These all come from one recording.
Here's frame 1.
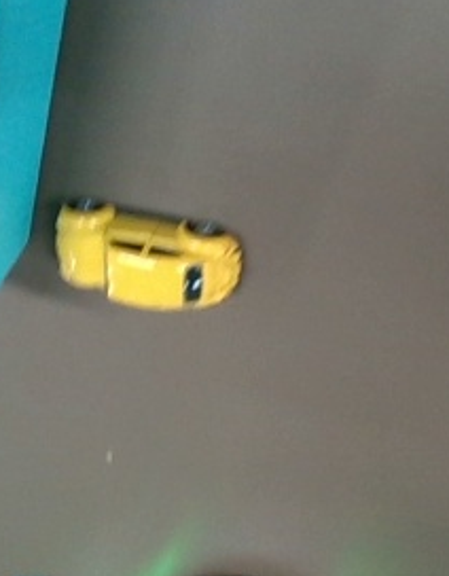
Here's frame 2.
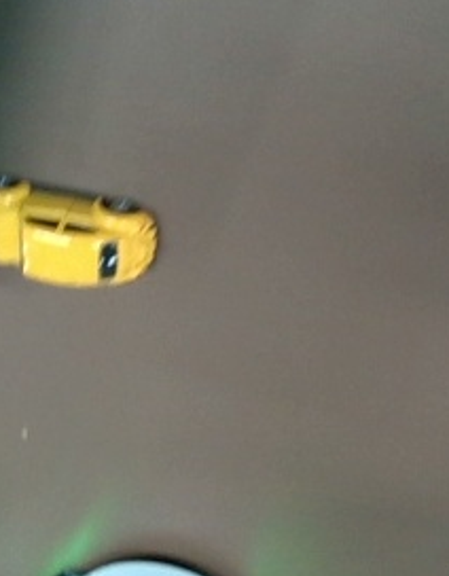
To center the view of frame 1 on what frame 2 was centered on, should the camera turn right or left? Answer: Right.
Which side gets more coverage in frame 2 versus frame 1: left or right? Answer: Right.
